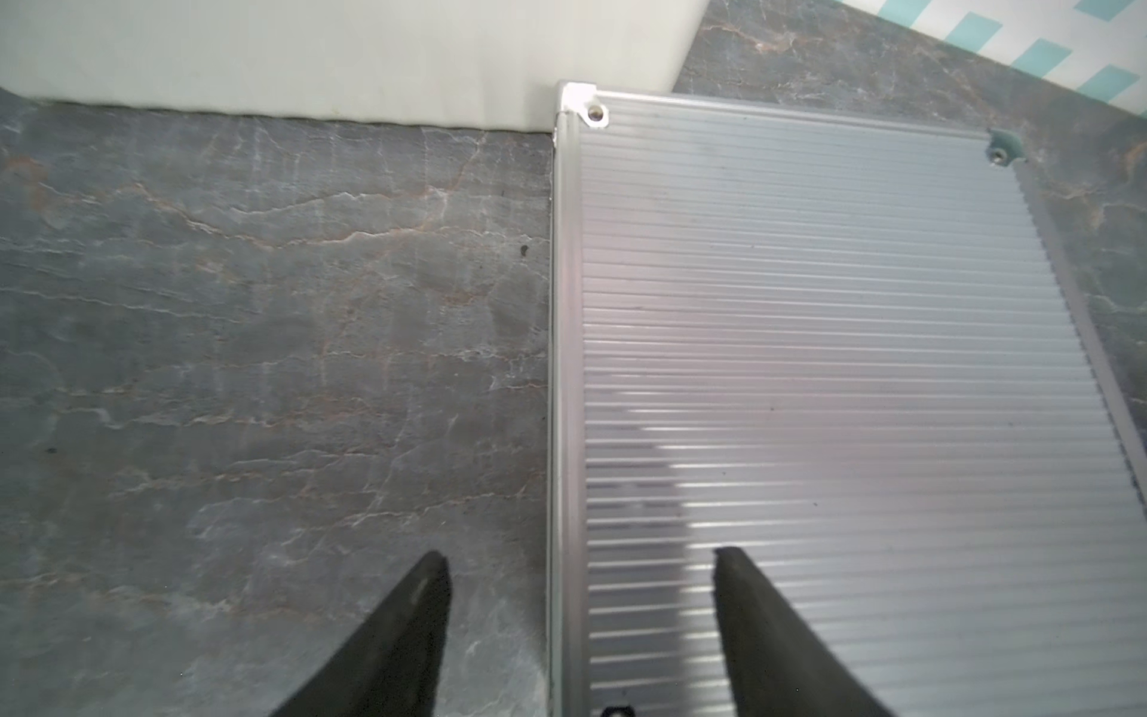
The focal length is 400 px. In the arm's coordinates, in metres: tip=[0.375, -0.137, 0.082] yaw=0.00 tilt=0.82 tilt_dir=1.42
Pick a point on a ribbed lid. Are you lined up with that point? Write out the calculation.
Ribbed lid: at (806, 373)
Where the gripper would land if lowered vertically: (571, 566)
Gap right in the picture ≈ 0.078 m
Gap up in the picture ≈ 0.052 m
Picture right, in the arm's axes = (cos(yaw), sin(yaw)) = (cos(0.00), sin(0.00)) = (1.000, 0.000)
Picture up, in the arm's axes = (-sin(yaw), cos(yaw)) = (0.000, 1.000)
Move = gap right * picture right + gap up * picture up = 0.078 * (1.000, 0.000) + 0.052 * (0.000, 1.000) = (0.078, 0.052) m
New position = tip + move = (0.375, -0.137) + (0.078, 0.052) = (0.453, -0.085) m
Distance to move = sqrt(0.078^2 + 0.052^2) = 0.094 m
Lined up (within 0.02 m)? 0.094 >= 0.02, so no
